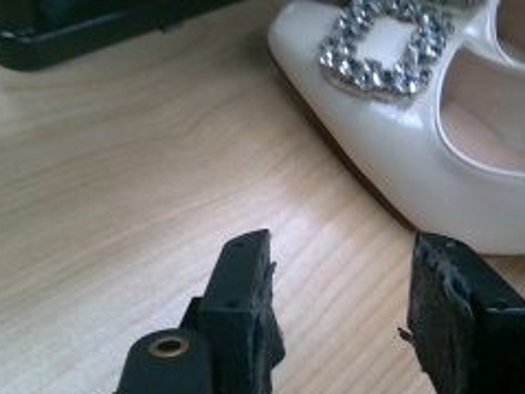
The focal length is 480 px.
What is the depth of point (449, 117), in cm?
21.2
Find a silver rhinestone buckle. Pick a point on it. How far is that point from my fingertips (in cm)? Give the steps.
Where the fingertips would meet: at (337, 272), depth ≈ 11.2 cm
Silver rhinestone buckle: at (361, 75), depth ≈ 17.1 cm
Ahead = object depth − fingertip depth = 17.1 − 11.2 = 5.9 cm
Right of the fingertips ≈ 1.4 cm
Down from the fingertips ≈ -7.0 cm
Distance = √(ahead² + right² + down²) = √(5.9² + 1.4² + (-7.0)²) = 9.3 cm
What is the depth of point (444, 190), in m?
0.172
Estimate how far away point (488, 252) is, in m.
0.187
